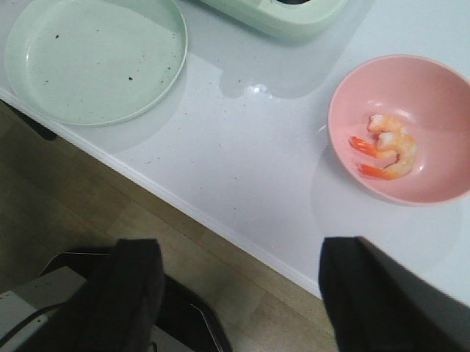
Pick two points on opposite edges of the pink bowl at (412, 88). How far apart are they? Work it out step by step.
Actual size ≈ 12.7 cm
Opposite edges: (399, 55), (399, 202)
Size in pixels = 202 − 55 = 147 px
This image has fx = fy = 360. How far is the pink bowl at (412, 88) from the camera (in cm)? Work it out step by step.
Depth = focal length × actual size / size in pixels = 360 × 12.7 / 147 = 31.1 cm
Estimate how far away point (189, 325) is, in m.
0.907
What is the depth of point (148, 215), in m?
1.136
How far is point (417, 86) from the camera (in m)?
0.332
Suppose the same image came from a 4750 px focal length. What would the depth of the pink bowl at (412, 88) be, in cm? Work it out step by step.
Depth = focal length × actual size / size in pixels = 4750 × 12.7 / 147 = 410.4 cm
